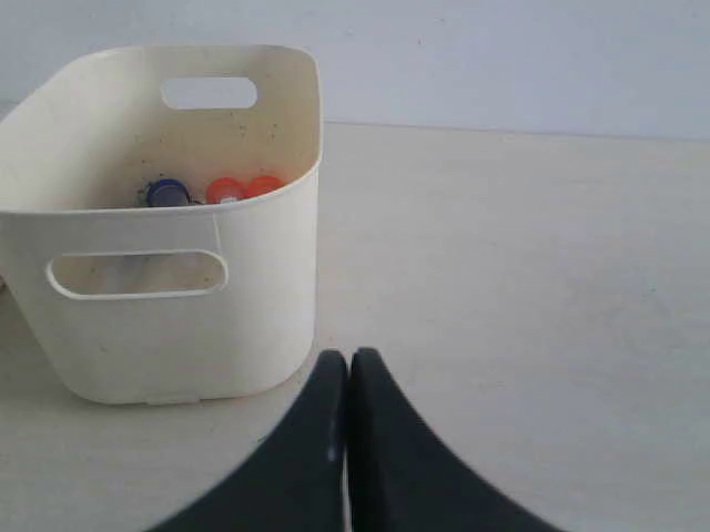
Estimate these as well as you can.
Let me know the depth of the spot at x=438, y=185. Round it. 21 inches.
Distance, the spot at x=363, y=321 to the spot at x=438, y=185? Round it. 8 inches.
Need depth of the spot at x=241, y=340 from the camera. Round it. 12 inches.
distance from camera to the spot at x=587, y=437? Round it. 12 inches.
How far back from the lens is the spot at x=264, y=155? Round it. 19 inches.
